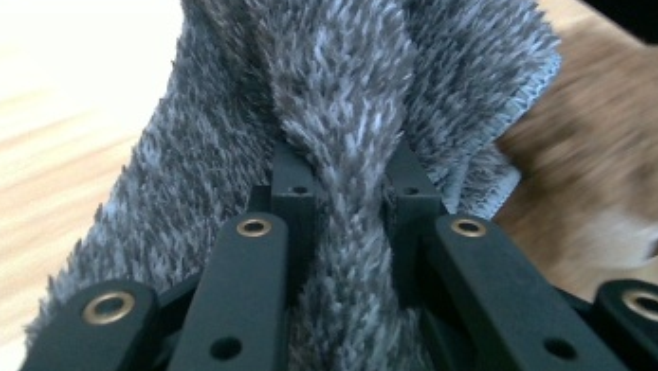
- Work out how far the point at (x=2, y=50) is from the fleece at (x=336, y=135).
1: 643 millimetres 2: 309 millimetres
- 2: 309 millimetres
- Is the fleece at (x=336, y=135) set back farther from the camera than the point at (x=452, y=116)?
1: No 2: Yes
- 1: No
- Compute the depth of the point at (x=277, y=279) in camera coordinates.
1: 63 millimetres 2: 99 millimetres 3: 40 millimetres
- 1: 63 millimetres
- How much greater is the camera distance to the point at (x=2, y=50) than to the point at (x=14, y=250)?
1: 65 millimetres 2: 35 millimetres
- 1: 65 millimetres
